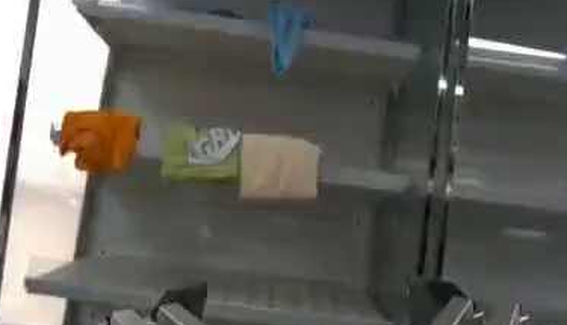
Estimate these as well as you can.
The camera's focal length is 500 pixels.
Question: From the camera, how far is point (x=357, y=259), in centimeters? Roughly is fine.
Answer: 156 cm

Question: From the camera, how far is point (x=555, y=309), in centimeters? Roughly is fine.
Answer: 142 cm

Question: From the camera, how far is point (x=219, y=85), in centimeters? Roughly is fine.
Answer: 162 cm

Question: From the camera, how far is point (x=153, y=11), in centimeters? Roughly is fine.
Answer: 127 cm

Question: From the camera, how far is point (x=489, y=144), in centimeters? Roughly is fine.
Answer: 130 cm

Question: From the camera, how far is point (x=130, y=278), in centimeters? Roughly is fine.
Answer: 132 cm

